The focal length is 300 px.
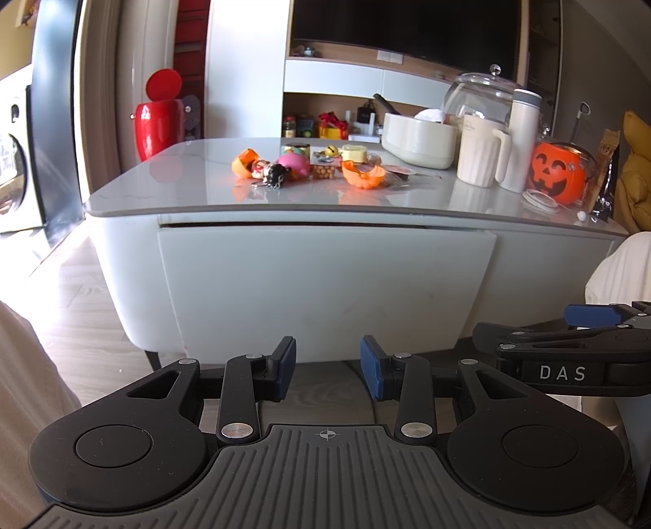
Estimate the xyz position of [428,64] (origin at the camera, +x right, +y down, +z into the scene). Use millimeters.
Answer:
(657, -1286, 1517)

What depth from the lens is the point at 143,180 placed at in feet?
1.30

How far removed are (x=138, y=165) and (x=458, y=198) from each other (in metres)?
0.57

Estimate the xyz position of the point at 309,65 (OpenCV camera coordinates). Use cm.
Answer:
(-7.5, -107.7, 134.9)

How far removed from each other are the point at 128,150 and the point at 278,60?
3.009ft

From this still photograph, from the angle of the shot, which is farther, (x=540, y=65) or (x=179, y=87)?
(x=540, y=65)

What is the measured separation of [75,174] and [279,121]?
109.4 cm

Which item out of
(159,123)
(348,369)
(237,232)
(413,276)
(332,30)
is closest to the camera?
(237,232)

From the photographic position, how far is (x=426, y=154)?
21.83 inches

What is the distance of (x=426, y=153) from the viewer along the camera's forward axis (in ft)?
1.82

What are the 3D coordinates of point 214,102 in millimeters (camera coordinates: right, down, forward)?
(-587, -892, 1378)

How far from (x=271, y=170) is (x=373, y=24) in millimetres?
1625

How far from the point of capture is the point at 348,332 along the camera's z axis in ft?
1.36

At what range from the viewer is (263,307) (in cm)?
37.1

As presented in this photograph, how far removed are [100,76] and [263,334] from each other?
1.47 meters

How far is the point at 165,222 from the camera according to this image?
0.31 meters

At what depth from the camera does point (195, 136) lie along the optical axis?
1522mm

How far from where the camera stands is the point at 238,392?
76mm

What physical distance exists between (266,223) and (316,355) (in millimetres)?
209

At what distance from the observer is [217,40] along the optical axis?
1.19 meters

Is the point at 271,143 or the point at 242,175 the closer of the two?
the point at 242,175

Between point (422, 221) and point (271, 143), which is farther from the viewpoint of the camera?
point (271, 143)

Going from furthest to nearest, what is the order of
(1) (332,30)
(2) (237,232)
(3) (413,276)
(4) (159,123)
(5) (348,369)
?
(1) (332,30) → (4) (159,123) → (5) (348,369) → (3) (413,276) → (2) (237,232)
